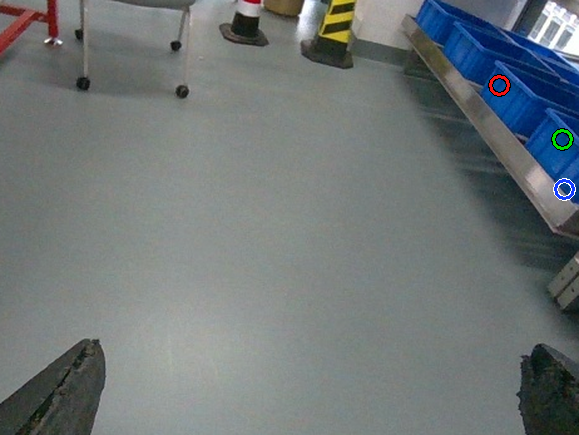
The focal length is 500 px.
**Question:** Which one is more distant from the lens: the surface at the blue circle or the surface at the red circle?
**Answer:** surface at the red circle

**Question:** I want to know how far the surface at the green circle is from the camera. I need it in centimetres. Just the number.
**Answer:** 184

